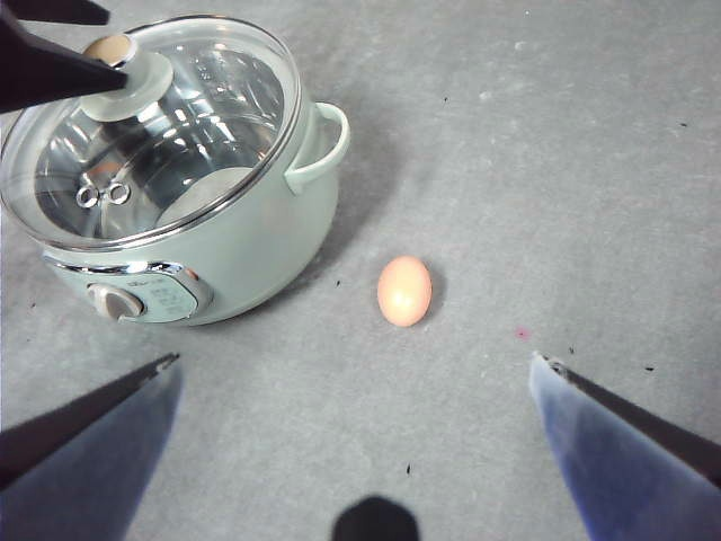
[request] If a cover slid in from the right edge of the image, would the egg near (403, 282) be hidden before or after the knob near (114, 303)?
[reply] Before.
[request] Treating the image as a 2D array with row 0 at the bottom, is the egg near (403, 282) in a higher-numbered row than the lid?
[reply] No.
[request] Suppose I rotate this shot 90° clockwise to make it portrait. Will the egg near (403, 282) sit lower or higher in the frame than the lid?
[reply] Lower.
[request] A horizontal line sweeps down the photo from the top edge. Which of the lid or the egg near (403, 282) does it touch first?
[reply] The lid.
